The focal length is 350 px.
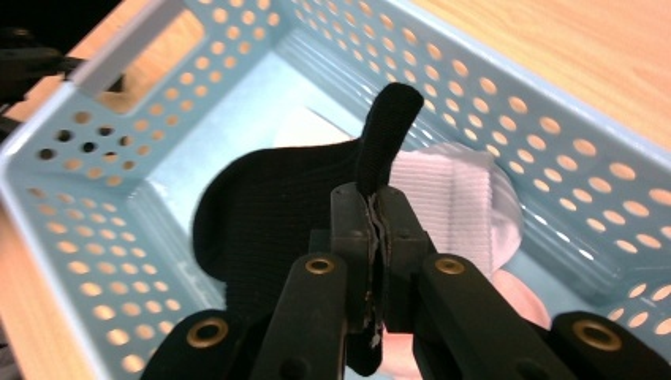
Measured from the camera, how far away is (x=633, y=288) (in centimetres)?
15.7

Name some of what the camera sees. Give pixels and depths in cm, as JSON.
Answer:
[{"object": "black fabric", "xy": [269, 206], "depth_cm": 18.8}, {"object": "white sock", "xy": [451, 197], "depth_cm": 17.6}]

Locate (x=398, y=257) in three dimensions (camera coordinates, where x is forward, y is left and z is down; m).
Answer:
(0.078, -0.014, 0.015)

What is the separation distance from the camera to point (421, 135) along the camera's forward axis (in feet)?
0.72

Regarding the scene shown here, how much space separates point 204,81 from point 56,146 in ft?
0.32

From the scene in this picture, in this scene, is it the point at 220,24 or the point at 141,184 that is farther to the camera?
the point at 141,184

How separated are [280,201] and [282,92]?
10.3 cm

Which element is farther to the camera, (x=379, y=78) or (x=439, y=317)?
(x=379, y=78)

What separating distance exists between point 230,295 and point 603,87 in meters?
0.25

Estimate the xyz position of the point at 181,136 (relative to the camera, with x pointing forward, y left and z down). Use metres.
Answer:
(0.258, 0.115, -0.040)

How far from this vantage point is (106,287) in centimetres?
17.7

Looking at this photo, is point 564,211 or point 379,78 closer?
point 564,211

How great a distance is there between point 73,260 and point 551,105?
0.23 metres

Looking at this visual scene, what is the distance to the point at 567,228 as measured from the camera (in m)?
0.18

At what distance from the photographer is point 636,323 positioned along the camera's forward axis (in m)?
0.14

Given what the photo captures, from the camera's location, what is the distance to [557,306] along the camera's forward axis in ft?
0.59

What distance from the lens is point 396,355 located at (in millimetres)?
171

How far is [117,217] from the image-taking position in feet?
0.77
